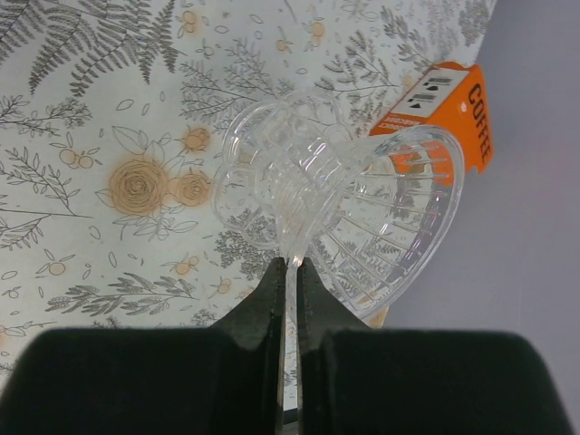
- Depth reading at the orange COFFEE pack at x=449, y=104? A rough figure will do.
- around 0.37 m
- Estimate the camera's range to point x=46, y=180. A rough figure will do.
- around 0.22 m
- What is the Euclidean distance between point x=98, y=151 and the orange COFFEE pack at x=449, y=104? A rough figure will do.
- around 0.33 m
